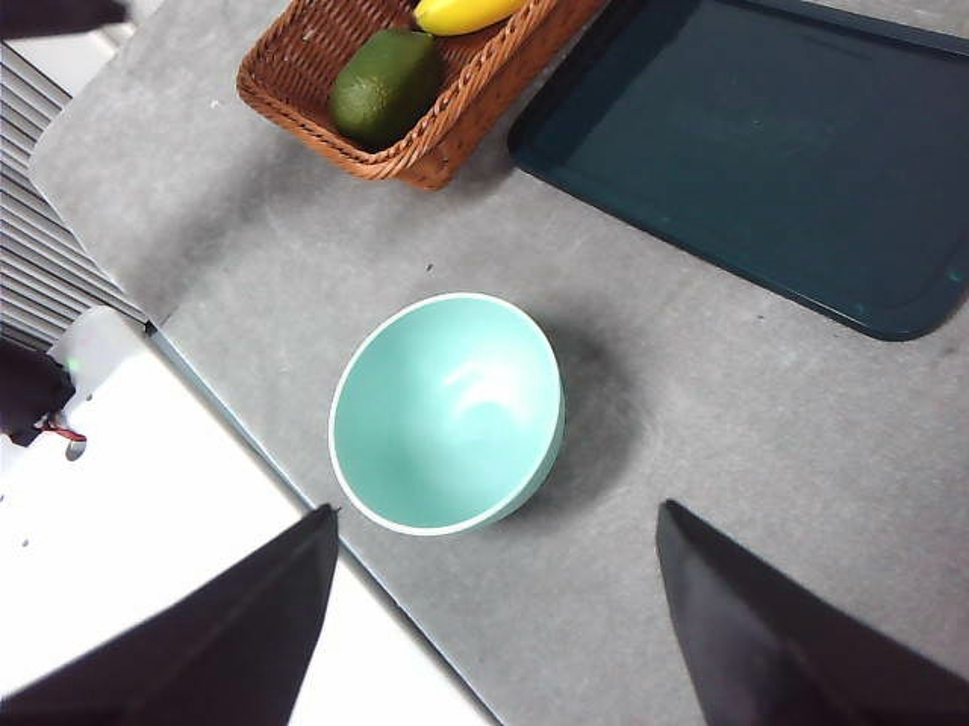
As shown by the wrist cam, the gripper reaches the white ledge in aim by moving down.
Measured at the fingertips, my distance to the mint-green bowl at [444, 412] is 0.26 m.
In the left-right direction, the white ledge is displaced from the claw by 0.19 m left.
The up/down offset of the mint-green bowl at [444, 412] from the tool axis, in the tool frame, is 0.09 m down.
